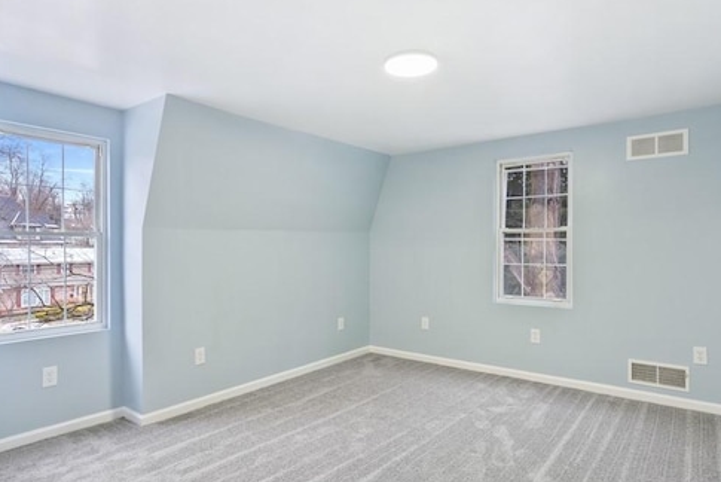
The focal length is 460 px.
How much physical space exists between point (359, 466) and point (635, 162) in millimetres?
3123

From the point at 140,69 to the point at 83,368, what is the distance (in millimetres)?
2064

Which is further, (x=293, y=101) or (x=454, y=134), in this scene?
(x=454, y=134)

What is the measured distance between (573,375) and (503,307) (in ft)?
2.78

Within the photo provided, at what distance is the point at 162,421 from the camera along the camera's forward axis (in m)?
3.27

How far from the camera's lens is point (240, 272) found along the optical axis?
13.0 feet

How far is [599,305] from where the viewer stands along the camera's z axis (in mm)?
3764

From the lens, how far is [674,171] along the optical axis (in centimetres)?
344

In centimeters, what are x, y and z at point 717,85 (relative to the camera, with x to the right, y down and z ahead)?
(226, -98, 284)

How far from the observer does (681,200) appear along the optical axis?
3.40 m

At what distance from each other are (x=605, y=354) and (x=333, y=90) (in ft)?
9.98

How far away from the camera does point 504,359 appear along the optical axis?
4.28 m

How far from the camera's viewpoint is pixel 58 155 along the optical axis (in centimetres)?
320

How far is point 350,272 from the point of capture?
507 centimetres

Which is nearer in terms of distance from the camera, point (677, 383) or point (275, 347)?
point (677, 383)

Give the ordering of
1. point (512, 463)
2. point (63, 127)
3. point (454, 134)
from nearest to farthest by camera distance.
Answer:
point (512, 463) → point (63, 127) → point (454, 134)

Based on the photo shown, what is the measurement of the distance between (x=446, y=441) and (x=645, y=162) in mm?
2661

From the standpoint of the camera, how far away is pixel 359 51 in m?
2.39

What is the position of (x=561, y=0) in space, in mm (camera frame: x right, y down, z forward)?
(827, -984, 1884)

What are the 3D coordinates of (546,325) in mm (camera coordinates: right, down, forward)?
(1687, 764, 4038)

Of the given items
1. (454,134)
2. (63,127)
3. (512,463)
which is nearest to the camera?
(512,463)

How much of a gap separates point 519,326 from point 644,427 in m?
1.36

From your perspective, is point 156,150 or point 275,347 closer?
point 156,150
